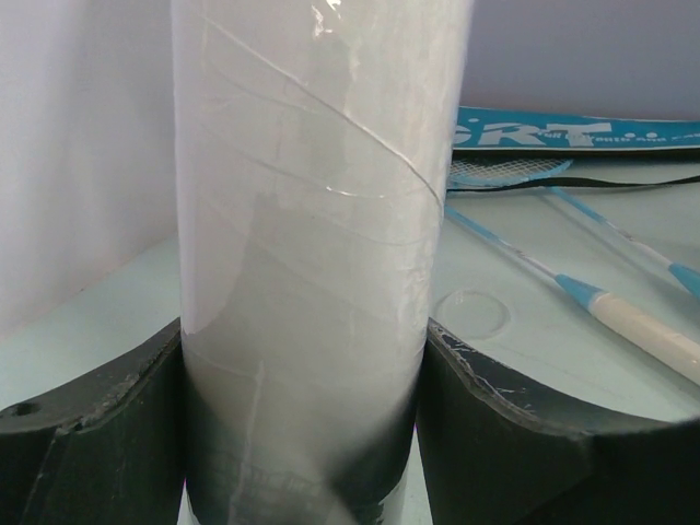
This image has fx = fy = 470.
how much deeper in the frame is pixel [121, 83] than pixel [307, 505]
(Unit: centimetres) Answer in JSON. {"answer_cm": 51.2}
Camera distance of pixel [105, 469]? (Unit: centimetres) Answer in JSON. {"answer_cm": 7.1}
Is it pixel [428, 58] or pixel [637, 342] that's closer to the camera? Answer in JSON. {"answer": "pixel [428, 58]"}
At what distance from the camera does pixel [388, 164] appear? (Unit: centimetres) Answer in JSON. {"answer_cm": 8.4}
